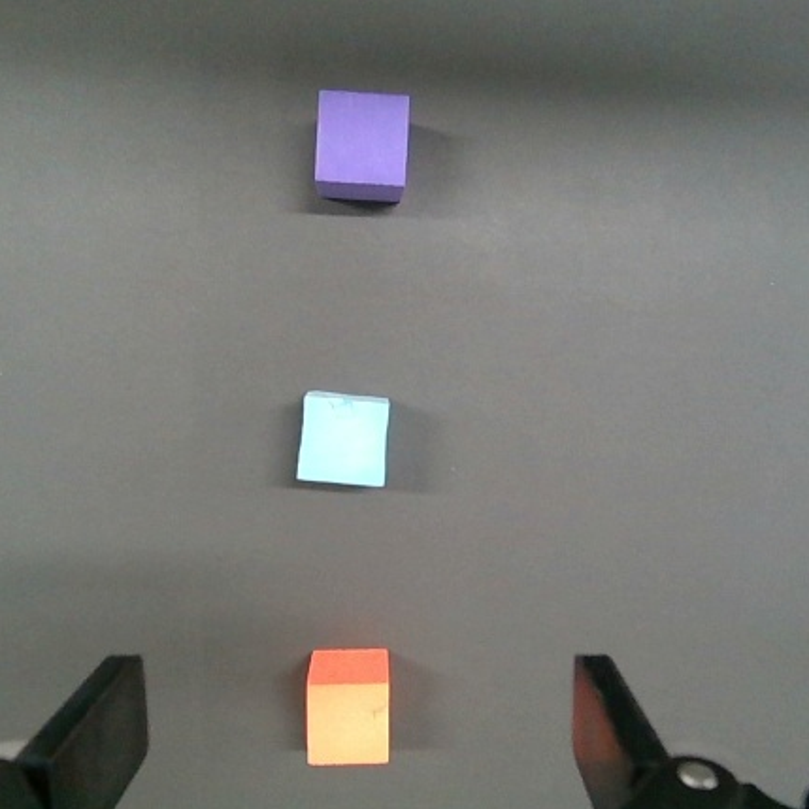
Quick check: the orange block seen at (347, 706) wider than 13 cm?
=> no
Can you estimate how wide the purple block seen at (364, 142) actually is?
=> 6.3 cm
